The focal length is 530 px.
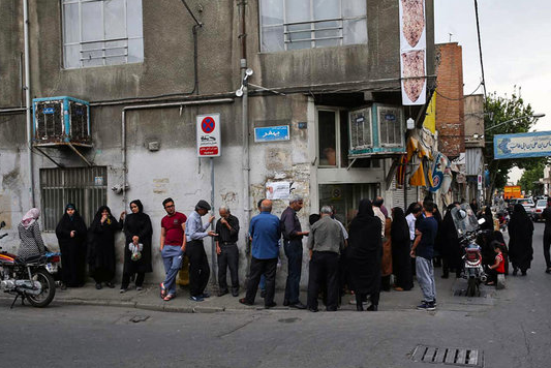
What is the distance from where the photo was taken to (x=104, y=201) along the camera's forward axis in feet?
36.7

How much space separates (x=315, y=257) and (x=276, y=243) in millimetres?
800

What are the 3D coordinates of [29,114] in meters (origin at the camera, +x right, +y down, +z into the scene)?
(-5.26, -1.49, 11.35)

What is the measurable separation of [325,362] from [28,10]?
33.0ft

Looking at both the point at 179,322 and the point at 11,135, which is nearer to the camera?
the point at 179,322

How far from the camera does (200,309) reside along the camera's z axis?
8959 mm

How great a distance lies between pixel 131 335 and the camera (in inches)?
280

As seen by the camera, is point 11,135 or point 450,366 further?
point 11,135

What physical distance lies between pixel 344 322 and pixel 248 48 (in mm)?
5667

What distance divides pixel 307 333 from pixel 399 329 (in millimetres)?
1216

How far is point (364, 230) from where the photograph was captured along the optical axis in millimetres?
8377

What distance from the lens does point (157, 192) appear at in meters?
10.8

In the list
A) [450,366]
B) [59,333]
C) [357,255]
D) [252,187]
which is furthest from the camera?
[252,187]

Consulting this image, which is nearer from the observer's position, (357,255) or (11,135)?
(357,255)

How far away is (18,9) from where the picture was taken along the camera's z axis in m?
11.6

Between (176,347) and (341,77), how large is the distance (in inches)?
235

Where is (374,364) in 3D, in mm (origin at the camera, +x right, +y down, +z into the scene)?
(1041, 1891, 5509)

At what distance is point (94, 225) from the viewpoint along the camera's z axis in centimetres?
1050

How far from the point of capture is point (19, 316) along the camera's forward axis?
8293 mm

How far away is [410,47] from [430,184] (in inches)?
209

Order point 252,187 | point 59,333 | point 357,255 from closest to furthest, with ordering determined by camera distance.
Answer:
1. point 59,333
2. point 357,255
3. point 252,187

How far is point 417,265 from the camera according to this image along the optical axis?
8.53m

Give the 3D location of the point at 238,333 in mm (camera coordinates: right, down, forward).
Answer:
(-504, 2023, 7122)
